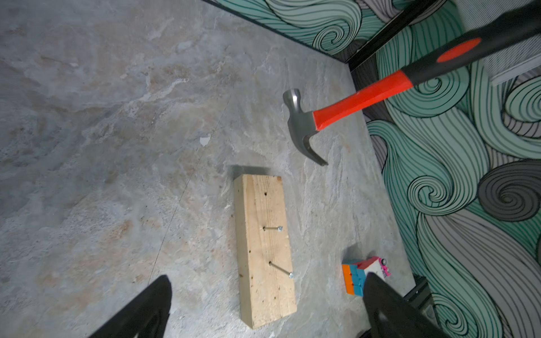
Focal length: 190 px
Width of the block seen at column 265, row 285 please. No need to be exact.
8 cm.
